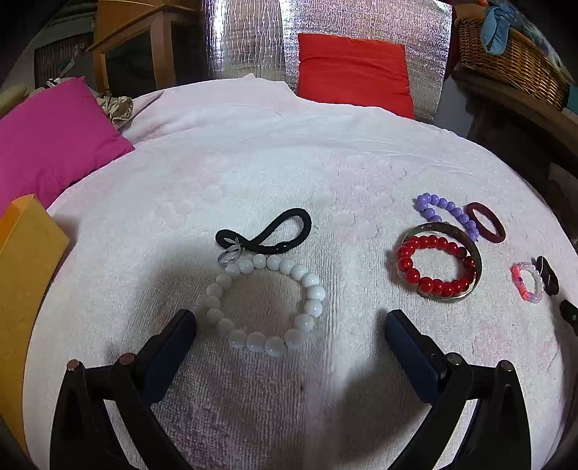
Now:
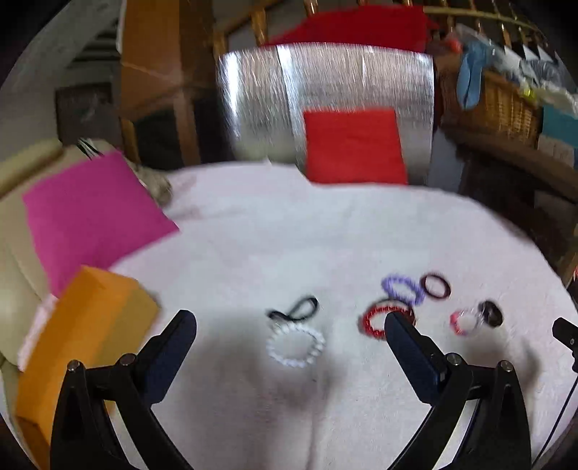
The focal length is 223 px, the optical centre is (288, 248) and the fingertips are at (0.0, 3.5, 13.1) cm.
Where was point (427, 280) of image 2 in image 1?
[474, 210]
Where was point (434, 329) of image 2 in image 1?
[498, 284]
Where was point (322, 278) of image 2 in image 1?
[319, 188]
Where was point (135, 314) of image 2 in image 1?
[32, 246]
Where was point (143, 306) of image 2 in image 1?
[43, 235]
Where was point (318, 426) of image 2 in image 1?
out of view
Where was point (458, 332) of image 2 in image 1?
[524, 294]
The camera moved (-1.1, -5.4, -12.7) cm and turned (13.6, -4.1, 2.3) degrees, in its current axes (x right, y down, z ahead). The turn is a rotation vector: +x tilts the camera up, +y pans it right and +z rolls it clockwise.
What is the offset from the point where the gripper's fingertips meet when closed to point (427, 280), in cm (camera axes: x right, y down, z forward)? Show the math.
Same point in image 1: (474, 210)
Lens distortion: too large to triangulate
Depth ~ 28.6 cm
Right of the camera ~ 20.9 cm
Down from the camera ~ 4.8 cm
Offset = (right, down, depth) - fingertips = (20.9, 4.8, 28.6) - (0.0, 3.5, 13.1) = (20.9, 1.3, 15.5) cm
Between the fingers? no
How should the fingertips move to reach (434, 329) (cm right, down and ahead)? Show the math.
Same point in image 1: (498, 284)
Lens distortion: too large to triangulate
Depth ~ 21.7 cm
Right of the camera ~ 17.9 cm
Down from the camera ~ 9.9 cm
Offset = (right, down, depth) - fingertips = (17.9, 9.9, 21.7) - (0.0, 3.5, 13.1) = (17.9, 6.4, 8.6) cm
Between the fingers? no
